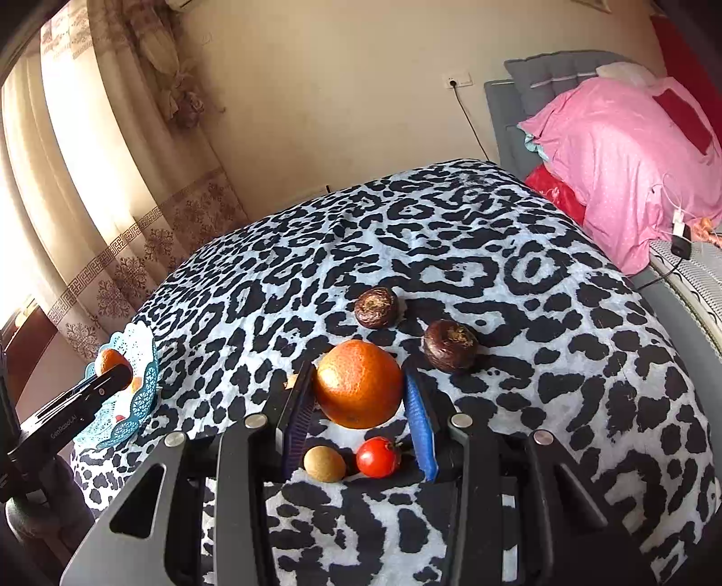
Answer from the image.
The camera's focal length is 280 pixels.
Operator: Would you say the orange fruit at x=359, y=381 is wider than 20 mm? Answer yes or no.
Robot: Yes
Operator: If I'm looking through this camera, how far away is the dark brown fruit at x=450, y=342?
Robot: Approximately 185 mm
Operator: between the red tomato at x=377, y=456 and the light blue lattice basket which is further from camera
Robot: The light blue lattice basket
